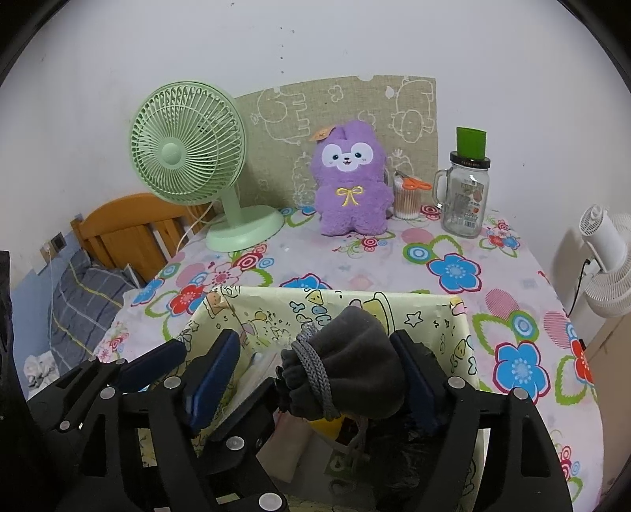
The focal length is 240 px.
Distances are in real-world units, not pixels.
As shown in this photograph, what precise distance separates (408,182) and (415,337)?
1.022ft

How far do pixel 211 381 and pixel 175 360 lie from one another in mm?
81

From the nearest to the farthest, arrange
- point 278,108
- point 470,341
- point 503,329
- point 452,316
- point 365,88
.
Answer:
point 470,341 < point 452,316 < point 503,329 < point 365,88 < point 278,108

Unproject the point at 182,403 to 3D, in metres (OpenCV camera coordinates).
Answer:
(-0.045, 0.046, 0.066)

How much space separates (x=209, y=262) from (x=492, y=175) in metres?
0.62

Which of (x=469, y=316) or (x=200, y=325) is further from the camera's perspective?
(x=469, y=316)

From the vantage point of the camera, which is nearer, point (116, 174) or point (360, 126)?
point (360, 126)

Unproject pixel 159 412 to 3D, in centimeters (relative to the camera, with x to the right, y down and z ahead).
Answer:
(-4.9, 4.5, 5.6)

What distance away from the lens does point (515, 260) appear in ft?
0.97

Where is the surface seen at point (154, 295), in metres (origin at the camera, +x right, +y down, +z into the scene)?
(-0.287, 0.045, 0.368)

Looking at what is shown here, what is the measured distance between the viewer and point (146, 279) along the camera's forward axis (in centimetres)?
83.6

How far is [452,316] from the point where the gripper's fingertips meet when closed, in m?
0.09

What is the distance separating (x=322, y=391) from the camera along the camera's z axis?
0.09 m

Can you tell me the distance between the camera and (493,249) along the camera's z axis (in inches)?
12.89

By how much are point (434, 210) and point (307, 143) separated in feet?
0.99

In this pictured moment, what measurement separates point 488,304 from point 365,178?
0.27 m

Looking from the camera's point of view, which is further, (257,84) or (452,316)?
(257,84)

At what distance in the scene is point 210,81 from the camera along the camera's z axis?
390 mm

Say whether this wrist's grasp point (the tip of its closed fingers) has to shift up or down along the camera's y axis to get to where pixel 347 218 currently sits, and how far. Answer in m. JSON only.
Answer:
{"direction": "up", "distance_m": 0.123}

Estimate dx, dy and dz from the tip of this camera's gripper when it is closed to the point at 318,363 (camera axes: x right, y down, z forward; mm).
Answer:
(1, 3, -31)

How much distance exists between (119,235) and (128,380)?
36.12 inches

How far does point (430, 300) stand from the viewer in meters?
0.15

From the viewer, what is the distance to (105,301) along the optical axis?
0.64 m

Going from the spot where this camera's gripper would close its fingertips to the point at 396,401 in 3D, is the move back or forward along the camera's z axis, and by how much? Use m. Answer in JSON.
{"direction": "back", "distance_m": 0.037}

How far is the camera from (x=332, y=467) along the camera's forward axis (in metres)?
0.14

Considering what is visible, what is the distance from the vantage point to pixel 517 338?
19.8 centimetres

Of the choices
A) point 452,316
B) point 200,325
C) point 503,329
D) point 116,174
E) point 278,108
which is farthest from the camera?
point 116,174
